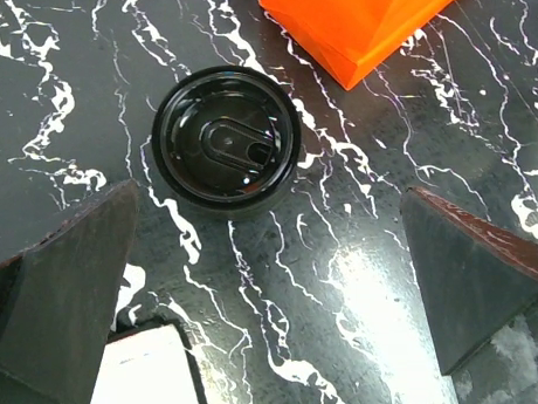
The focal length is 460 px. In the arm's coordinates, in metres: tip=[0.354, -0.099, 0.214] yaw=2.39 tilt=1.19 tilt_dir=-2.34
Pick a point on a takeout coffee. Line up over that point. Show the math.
Takeout coffee: at (227, 152)
Spot straight below the gripper: (263, 251)
Offset right in the image ~ -0.024 m
Offset up in the image ~ 0.054 m
Image right, in the arm's axes = (cos(yaw), sin(yaw)) = (cos(2.39), sin(2.39)) = (-0.731, 0.683)
Image up, in the arm's axes = (-sin(yaw), cos(yaw)) = (-0.683, -0.731)
Move = offset right * image right + offset up * image up = -0.024 * (-0.731, 0.683) + 0.054 * (-0.683, -0.731) = (-0.019, -0.056) m
Goal = tip + move = (0.354, -0.099) + (-0.019, -0.056) = (0.335, -0.155) m
Distance to move = sqrt((-0.019)**2 + (-0.056)**2) = 0.059 m
Lined up before the move (within 0.02 m)? 0.059 >= 0.02, so no
